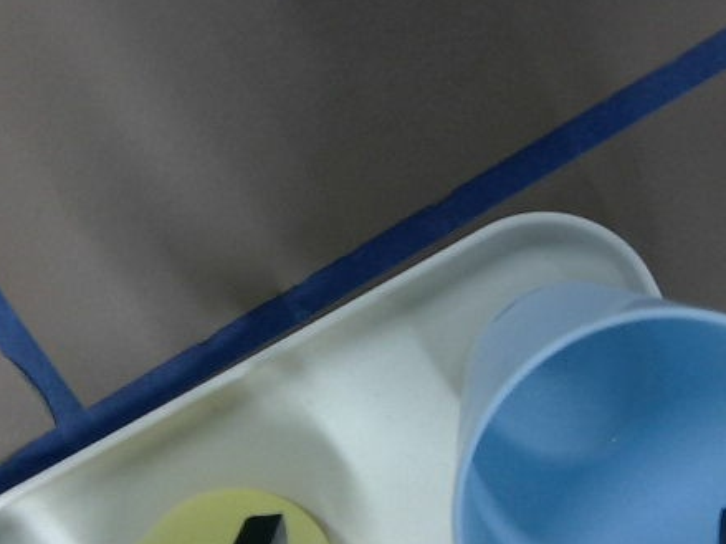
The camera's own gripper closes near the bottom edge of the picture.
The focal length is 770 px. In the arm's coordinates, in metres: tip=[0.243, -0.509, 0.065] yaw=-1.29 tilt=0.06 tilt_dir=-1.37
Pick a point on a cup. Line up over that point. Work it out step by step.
Cup: at (624, 414)
Where the gripper would land: (494, 516)
Error right in the image ~ 0.044 m
Error up in the image ~ 0.004 m
Image right, in the arm's axes = (cos(yaw), sin(yaw)) = (cos(-1.29), sin(-1.29)) = (0.277, -0.961)
Image up, in the arm's axes = (-sin(yaw), cos(yaw)) = (0.961, 0.277)
Move = error right * image right + error up * image up = 0.044 * (0.277, -0.961) + 0.004 * (0.961, 0.277) = (0.016, -0.041) m
Goal = tip + move = (0.243, -0.509) + (0.016, -0.041) = (0.259, -0.550) m
Distance to move = sqrt(0.016**2 + (-0.041)**2) = 0.044 m
Lined up to begin with (within 0.02 m)? 0.044 >= 0.02, so no
